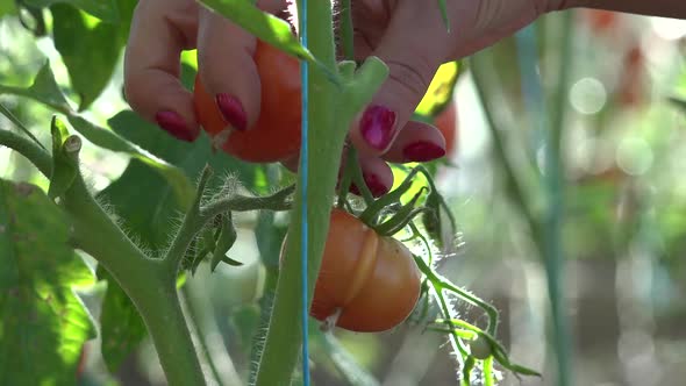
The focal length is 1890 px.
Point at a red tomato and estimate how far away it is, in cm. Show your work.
Pixel: (364, 278)
Edge pixels: (334, 209), (387, 328)
Size in pixels = √((387 - 334)² + (328 - 209)²) = 130 px
Physical size ≈ 4.1 cm
Distance = focal length × physical size / size in pixels = 1890 × 4.1 / 130 = 59.6 cm
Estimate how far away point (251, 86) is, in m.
0.57
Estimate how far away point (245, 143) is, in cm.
58.6
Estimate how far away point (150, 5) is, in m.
0.61
